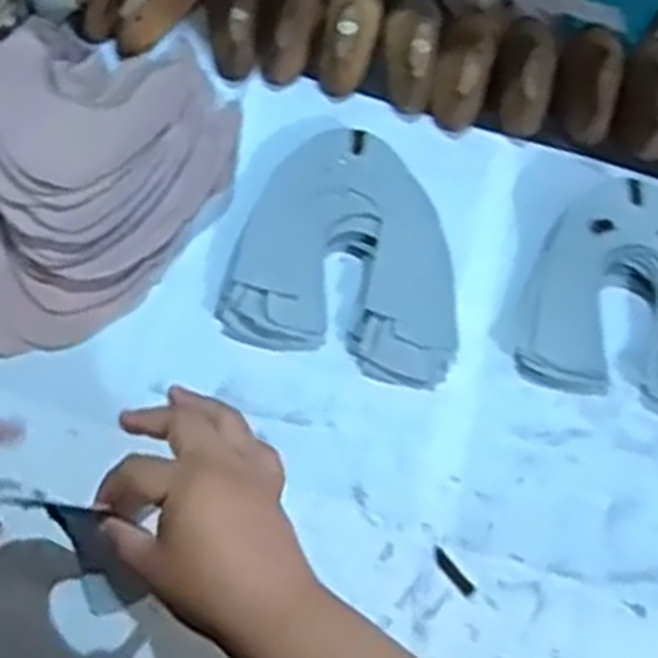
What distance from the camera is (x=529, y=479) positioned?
795 millimetres

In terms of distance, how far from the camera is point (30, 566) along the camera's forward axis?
69.4 cm

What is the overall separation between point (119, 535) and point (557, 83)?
58.4 centimetres

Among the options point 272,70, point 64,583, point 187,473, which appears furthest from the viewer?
point 272,70

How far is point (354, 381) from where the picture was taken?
799 mm

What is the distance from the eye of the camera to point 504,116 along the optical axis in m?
0.912

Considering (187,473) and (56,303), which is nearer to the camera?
(187,473)

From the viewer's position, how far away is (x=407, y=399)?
0.796 meters

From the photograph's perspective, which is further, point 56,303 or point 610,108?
point 610,108

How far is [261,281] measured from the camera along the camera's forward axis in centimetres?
79.4

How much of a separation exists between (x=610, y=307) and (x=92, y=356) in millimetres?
414

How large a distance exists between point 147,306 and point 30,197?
12.6 cm

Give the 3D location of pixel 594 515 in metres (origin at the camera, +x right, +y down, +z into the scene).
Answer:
(0.188, 0.130, 0.795)

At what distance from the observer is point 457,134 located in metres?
0.913

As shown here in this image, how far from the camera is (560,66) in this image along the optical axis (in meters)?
0.931

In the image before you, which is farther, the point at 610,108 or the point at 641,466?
the point at 610,108

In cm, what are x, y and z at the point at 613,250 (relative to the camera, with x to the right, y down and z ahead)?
(22.3, -6.6, 84.5)

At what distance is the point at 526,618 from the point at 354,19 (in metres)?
0.495

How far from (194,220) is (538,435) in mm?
313

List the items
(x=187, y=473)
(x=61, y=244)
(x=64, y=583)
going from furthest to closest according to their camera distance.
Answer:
(x=61, y=244) → (x=64, y=583) → (x=187, y=473)

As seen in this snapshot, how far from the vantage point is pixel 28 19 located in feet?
2.800

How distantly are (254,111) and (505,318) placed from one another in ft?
0.897

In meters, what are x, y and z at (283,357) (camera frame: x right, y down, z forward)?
(-0.037, 0.021, 0.800)
